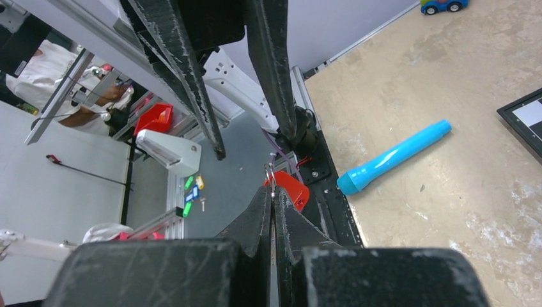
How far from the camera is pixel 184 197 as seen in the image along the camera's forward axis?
2.956 feet

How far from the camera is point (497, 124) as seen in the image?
48.3cm

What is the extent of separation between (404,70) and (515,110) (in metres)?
0.24

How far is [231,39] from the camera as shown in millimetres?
173

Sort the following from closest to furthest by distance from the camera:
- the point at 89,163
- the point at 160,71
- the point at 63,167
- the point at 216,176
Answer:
the point at 160,71 → the point at 216,176 → the point at 63,167 → the point at 89,163

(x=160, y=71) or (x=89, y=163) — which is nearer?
(x=160, y=71)

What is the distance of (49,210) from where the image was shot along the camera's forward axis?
7.107 ft

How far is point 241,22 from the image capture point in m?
0.17

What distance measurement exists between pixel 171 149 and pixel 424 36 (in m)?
0.75

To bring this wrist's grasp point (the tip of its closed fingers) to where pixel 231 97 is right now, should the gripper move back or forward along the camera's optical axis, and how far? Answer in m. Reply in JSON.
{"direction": "forward", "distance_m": 0.361}

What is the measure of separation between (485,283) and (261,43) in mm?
484

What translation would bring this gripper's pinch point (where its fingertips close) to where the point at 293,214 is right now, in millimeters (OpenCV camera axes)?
(8, -5, -47)

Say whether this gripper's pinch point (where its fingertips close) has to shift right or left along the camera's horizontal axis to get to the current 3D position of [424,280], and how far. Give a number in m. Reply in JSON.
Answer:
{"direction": "right", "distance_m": 0.019}

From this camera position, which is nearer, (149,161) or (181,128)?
(181,128)

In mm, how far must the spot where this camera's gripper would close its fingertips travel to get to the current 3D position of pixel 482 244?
441

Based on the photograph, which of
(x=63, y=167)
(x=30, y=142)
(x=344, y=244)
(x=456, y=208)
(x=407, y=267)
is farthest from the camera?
(x=63, y=167)

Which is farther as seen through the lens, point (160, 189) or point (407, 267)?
point (160, 189)

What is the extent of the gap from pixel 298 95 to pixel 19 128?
264.4 cm

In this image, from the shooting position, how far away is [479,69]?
0.54 metres

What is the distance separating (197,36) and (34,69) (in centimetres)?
172.5

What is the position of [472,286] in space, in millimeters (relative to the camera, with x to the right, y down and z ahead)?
(22, 14, 31)

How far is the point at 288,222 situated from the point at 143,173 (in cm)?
305.0

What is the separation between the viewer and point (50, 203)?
86.57 inches

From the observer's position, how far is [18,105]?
2.37 m

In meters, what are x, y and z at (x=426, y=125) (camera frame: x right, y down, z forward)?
(0.303, -0.065, 0.556)

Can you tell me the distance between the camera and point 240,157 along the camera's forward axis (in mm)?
831

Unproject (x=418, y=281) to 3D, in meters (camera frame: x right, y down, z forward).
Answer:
(0.016, 0.014, 0.031)
